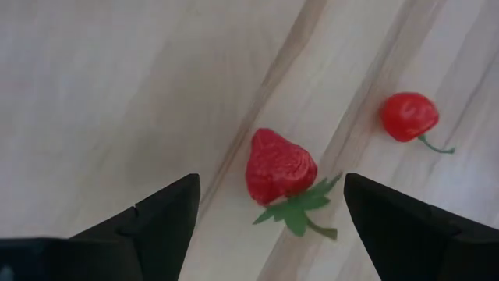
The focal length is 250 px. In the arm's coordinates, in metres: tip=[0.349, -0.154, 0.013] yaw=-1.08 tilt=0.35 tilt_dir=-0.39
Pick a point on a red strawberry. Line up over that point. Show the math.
Red strawberry: pixel (281, 168)
Going straight down, the gripper lands at: (274, 186)
Gap right in the picture: about 0.002 m
Gap up in the picture: about 0.009 m
Picture right, in the arm's axes = (cos(yaw), sin(yaw)) = (cos(-1.08), sin(-1.08)) = (0.471, -0.882)
Picture up, in the arm's axes = (-sin(yaw), cos(yaw)) = (0.882, 0.471)
Move = gap right * picture right + gap up * picture up = 0.002 * (0.471, -0.882) + 0.009 * (0.882, 0.471) = (0.009, 0.002) m
Goal = tip + move = (0.349, -0.154) + (0.009, 0.002) = (0.358, -0.152) m
Distance to move = sqrt(0.009^2 + 0.002^2) = 0.009 m
Lined up before moving (within 0.02 m)? 0.009 < 0.02, so yes
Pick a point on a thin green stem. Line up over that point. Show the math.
Thin green stem: pixel (449, 151)
Going straight down, the gripper lands at: (274, 186)
Gap right in the picture: about 0.121 m
Gap up in the picture: about 0.007 m
Picture right, in the arm's axes = (cos(yaw), sin(yaw)) = (cos(-1.08), sin(-1.08)) = (0.471, -0.882)
Picture up, in the arm's axes = (-sin(yaw), cos(yaw)) = (0.882, 0.471)
Move = gap right * picture right + gap up * picture up = 0.121 * (0.471, -0.882) + 0.007 * (0.882, 0.471) = (0.063, -0.103) m
Goal = tip + move = (0.349, -0.154) + (0.063, -0.103) = (0.412, -0.257) m
Distance to move = sqrt(0.063^2 + (-0.103)^2) = 0.121 m
Lined up before moving (within 0.02 m)? 0.121 >= 0.02, so no
